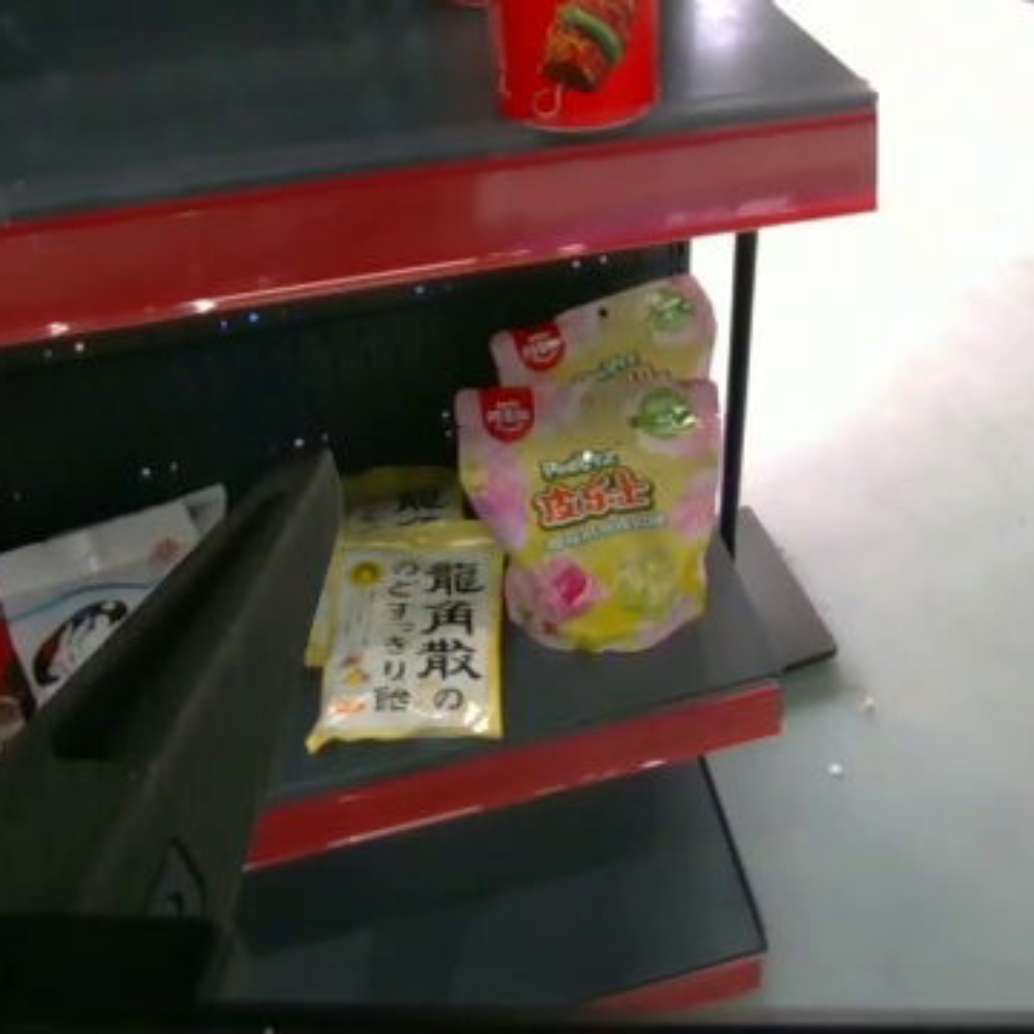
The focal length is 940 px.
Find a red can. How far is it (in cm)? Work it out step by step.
Location: (570, 58)
Edges: (498, 66), (656, 66)
Apparent size = 656 - 498 = 158 px
Real size ≈ 6.0 cm
Distance from the camera = focal length × real size / apparent size = 940 × 6.0 / 158 = 35.7 cm
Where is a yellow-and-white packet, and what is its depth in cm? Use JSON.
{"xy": [412, 647], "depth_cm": 68.0}
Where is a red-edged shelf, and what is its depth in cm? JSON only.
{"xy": [282, 245], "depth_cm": 34.5}
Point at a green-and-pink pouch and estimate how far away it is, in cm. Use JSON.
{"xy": [584, 532], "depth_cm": 64.4}
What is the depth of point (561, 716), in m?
0.670
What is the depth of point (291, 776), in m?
0.627
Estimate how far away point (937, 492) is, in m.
1.659
